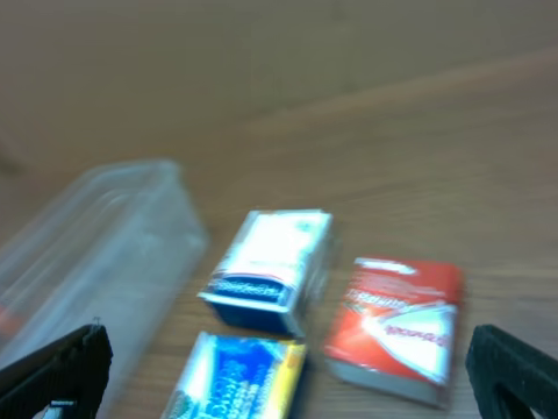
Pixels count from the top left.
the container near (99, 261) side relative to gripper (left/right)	Left.
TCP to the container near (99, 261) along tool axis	0.180m.
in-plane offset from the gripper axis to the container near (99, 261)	0.147m to the left, then 0.091m down.
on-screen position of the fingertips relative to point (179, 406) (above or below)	Above.
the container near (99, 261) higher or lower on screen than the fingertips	Higher.
